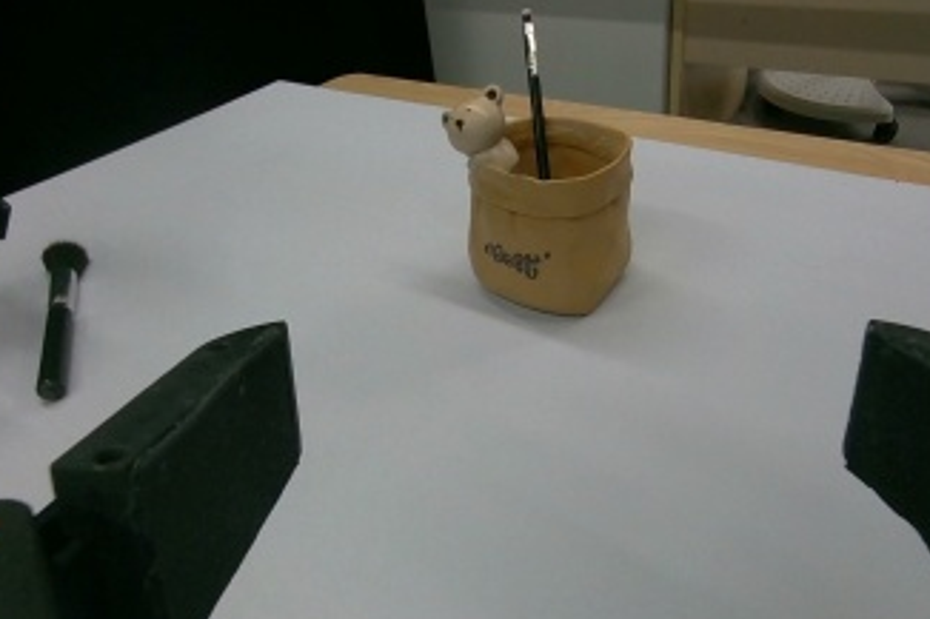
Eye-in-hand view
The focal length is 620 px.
Width across the cup, please. (in cm) Round it. -> 7 cm.
